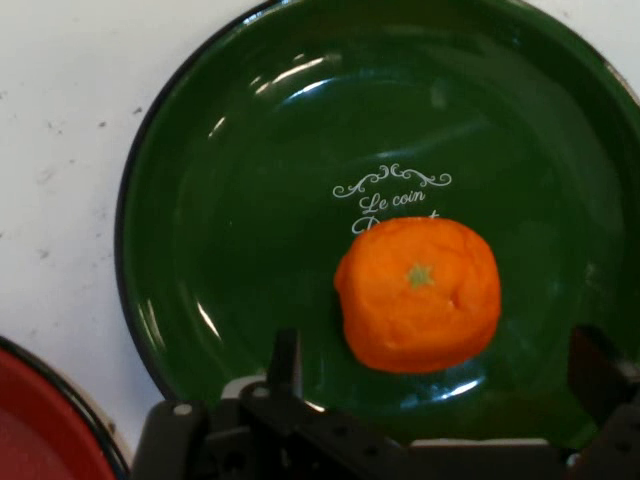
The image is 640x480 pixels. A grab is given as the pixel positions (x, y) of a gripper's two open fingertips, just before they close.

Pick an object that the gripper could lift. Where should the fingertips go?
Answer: [[317, 303], [513, 297]]

